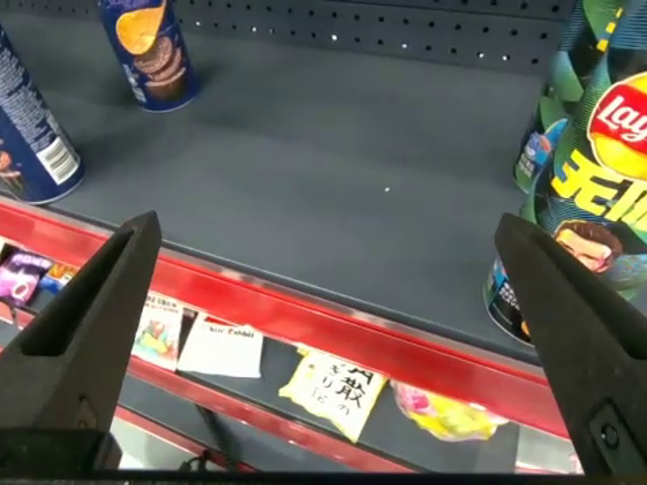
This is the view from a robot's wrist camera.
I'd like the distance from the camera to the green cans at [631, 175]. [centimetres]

15.7 cm

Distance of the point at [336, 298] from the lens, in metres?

0.296 m

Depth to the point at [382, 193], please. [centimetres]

35.1 cm

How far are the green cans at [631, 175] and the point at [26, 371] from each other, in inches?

7.1 in

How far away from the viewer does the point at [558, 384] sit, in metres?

0.099 m

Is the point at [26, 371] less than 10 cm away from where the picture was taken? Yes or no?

Yes

